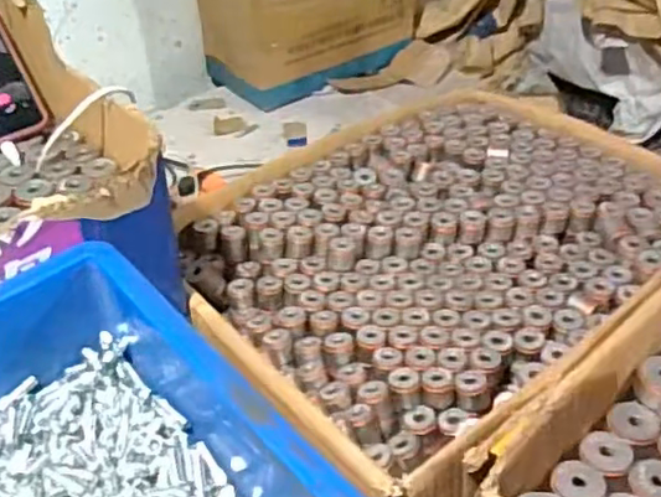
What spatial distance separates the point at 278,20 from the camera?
1.236 metres

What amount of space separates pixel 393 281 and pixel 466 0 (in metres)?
0.981

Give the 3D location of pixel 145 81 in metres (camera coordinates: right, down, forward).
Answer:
(-0.334, -0.303, 1.356)

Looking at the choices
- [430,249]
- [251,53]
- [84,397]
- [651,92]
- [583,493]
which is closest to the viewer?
[84,397]

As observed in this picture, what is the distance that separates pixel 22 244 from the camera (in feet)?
1.476

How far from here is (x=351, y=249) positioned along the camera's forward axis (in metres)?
0.663

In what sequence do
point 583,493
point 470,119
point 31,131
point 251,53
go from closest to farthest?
point 583,493 → point 31,131 → point 470,119 → point 251,53

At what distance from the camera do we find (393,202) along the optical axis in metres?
0.713

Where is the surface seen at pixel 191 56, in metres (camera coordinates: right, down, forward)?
(-0.258, -0.357, 1.396)

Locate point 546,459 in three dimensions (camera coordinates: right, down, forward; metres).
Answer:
(0.140, 0.137, 0.516)

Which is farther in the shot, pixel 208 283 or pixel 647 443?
pixel 208 283

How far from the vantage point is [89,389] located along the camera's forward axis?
48.6 centimetres

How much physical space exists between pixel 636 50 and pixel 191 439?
4.725 feet

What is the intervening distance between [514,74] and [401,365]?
1172 millimetres

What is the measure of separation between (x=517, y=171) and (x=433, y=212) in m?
0.106

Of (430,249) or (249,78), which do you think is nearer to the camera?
(430,249)

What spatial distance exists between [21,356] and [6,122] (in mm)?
211

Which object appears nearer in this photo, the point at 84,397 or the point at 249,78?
the point at 84,397

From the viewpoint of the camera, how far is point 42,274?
0.456 meters

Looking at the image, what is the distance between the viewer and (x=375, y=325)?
615 millimetres

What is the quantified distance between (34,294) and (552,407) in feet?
1.076

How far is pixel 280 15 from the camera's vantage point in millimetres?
1233

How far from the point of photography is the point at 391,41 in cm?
142.5
